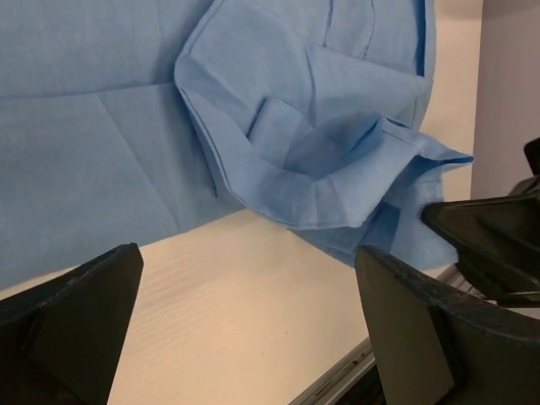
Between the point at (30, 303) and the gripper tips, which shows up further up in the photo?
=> the gripper tips
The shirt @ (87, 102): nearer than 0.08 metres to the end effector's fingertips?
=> no
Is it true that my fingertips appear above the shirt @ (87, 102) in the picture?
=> no
